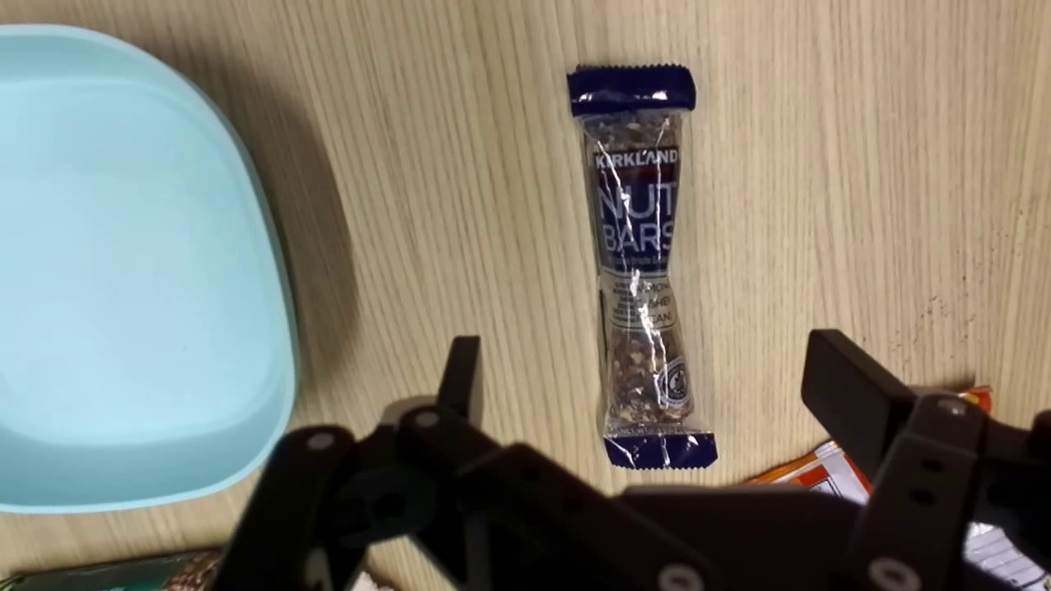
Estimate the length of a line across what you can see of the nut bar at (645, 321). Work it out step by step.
True span ≈ 16.3 cm
Endpoints: (630, 66), (654, 469)
Span in pixels = √((654 - 630)² + (469 - 66)²) = 404 px
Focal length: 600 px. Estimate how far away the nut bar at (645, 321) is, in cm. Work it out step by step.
Depth = focal length × true span / span in pixels = 600 × 16.3 / 404 = 24.2 cm
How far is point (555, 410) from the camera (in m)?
0.270
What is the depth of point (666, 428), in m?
0.245
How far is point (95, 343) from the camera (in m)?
0.263
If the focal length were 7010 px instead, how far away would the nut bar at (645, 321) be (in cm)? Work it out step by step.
Depth = focal length × true span / span in pixels = 7010 × 16.3 / 404 = 282.8 cm
